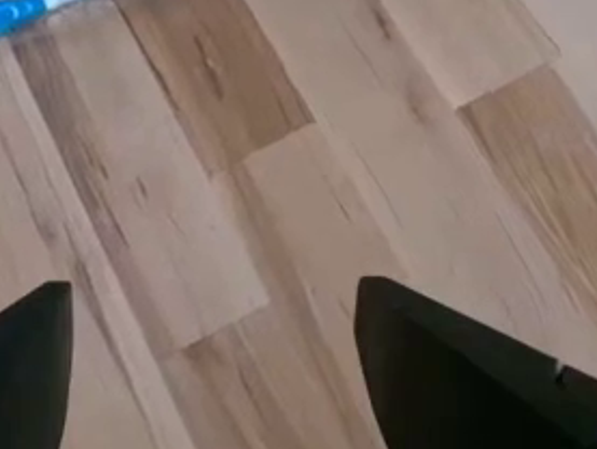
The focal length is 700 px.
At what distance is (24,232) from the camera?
0.765 feet

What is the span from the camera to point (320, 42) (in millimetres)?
257

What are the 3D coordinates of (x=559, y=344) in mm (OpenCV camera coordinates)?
(79, 37, 238)

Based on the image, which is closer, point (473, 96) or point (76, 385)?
point (76, 385)

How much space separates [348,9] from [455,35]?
39 millimetres

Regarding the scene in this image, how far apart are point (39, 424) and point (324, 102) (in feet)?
0.613

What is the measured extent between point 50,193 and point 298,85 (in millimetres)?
97

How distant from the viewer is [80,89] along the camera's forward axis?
0.246 meters

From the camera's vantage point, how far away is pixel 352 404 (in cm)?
22.9

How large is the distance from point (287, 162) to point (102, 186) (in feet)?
0.215

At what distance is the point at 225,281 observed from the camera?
234 millimetres

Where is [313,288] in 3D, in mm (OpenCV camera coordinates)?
(4, 21, 236)

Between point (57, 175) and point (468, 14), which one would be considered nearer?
point (57, 175)

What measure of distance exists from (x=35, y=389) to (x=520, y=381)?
53 mm

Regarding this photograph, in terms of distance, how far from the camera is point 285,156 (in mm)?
246

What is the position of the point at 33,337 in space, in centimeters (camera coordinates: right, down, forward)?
(-3.1, 1.3, 7.8)

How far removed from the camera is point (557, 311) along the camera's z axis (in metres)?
0.241

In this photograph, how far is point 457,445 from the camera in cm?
8.4

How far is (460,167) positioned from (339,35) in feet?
0.207

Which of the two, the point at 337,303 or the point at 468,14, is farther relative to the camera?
the point at 468,14

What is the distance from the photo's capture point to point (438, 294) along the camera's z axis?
0.784ft
